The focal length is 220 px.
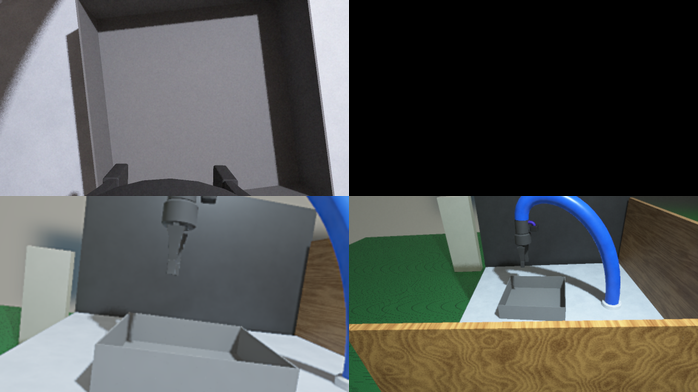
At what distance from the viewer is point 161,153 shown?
0.35m

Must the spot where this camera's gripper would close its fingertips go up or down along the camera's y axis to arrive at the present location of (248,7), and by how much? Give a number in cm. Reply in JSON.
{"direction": "up", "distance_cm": 20.7}

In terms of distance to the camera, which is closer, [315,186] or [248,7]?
[315,186]

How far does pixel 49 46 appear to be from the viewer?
35.7cm

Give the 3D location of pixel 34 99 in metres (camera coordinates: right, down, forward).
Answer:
(-0.226, 0.003, 0.355)

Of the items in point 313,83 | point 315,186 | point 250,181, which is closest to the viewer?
point 313,83

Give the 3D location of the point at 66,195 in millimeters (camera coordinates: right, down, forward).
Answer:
(-173, 157, 353)

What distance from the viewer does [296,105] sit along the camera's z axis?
33.9 cm

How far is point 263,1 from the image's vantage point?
0.36 metres

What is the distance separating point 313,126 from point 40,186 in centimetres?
42.4

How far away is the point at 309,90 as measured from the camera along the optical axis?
305 mm

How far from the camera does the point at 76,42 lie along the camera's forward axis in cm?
35.8

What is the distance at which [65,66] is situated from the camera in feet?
1.17

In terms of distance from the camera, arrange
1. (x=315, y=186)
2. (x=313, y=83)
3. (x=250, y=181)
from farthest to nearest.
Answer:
(x=250, y=181) → (x=315, y=186) → (x=313, y=83)

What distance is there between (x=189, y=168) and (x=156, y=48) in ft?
0.66

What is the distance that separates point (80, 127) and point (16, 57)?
15.5 centimetres

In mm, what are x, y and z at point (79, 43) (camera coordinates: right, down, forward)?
(-155, -88, 358)

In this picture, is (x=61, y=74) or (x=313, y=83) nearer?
(x=313, y=83)

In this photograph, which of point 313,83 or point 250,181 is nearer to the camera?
point 313,83

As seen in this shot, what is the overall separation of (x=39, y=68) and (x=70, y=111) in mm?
86

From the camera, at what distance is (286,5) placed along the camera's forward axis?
13.21 inches

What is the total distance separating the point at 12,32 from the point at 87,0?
160 millimetres

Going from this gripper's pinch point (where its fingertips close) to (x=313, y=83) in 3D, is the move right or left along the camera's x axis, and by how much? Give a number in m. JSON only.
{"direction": "right", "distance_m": 0.189}

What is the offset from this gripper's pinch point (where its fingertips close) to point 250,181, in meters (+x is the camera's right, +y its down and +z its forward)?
(0.127, 0.077, 0.191)

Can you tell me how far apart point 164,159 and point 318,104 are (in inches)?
9.24

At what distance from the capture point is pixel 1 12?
0.36 m

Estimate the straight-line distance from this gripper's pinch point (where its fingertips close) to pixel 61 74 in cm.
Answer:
28.0
